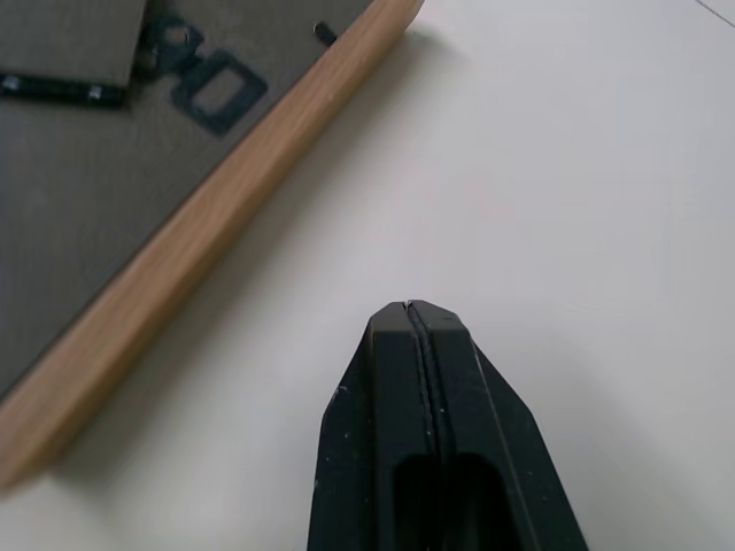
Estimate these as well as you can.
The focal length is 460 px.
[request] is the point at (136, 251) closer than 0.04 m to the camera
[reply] No
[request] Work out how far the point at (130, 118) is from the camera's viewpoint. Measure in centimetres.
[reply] Somewhere near 10.7 cm.
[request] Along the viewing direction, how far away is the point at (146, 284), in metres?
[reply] It's roughly 0.087 m from the lens.
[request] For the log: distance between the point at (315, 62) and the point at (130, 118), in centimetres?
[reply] Approximately 4.9 cm.
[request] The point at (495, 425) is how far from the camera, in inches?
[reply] About 2.4 in.
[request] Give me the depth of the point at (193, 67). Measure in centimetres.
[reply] Around 11.8 cm.
